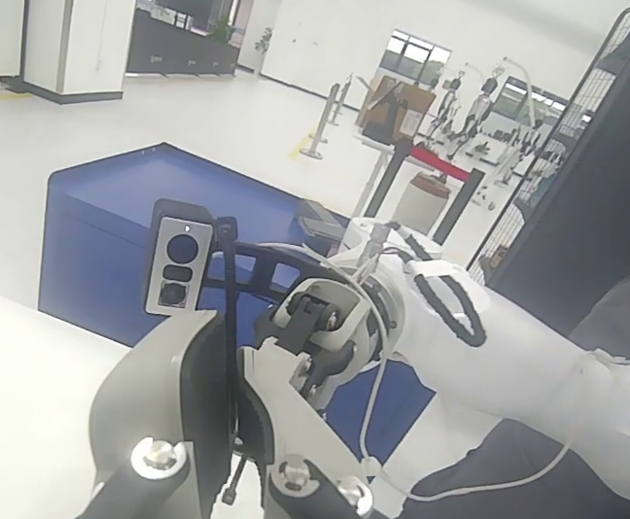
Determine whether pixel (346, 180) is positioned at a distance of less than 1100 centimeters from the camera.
yes
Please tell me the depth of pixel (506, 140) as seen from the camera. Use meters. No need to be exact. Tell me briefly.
The camera is separated from pixel (506, 140) by 5.80 meters.
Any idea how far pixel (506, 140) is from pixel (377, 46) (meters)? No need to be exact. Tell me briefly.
Pixel (506, 140) and pixel (377, 46) are 2.04 meters apart.
